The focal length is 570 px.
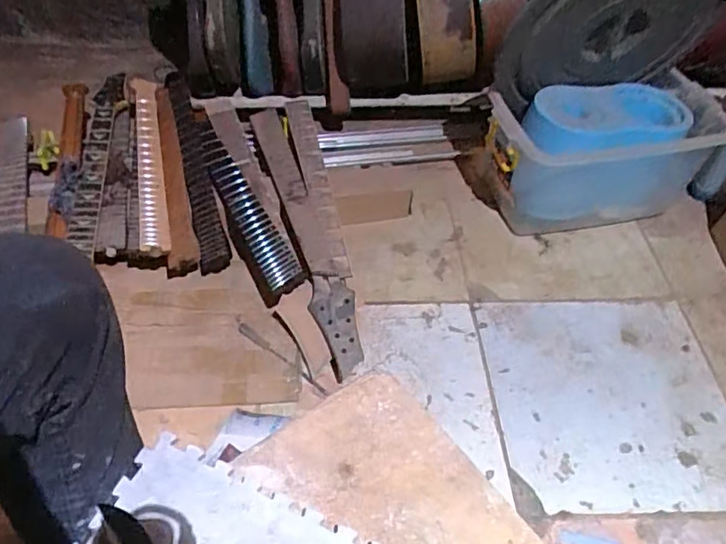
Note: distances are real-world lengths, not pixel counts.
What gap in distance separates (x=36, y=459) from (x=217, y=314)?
638 millimetres

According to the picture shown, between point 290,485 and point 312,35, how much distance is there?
995 mm

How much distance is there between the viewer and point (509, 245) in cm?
120.2

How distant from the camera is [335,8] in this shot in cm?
113.1

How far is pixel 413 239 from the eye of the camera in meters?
1.19

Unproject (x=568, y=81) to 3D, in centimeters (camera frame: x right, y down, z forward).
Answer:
(38.9, -36.3, 111.1)

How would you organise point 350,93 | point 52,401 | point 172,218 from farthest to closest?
point 350,93 > point 172,218 > point 52,401

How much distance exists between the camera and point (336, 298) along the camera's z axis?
1001mm

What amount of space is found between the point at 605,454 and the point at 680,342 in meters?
0.28

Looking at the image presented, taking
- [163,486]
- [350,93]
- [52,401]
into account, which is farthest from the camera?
[350,93]

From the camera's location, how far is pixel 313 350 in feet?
3.25

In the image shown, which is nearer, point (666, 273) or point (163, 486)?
point (163, 486)

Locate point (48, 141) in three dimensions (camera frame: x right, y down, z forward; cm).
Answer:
(-68.8, -28.6, 118.9)

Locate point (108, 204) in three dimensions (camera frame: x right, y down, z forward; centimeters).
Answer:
(-49.9, -13.3, 107.6)

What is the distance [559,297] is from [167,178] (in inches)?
30.94

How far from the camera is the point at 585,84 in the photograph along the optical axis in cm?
113.5

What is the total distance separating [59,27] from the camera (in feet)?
5.56

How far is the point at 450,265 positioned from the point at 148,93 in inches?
30.39

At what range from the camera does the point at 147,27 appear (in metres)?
1.50

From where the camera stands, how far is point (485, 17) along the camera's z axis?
118.7 centimetres

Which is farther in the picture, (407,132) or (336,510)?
(407,132)

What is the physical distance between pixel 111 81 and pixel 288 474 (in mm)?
1123

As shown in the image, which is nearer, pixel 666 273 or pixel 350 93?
pixel 666 273
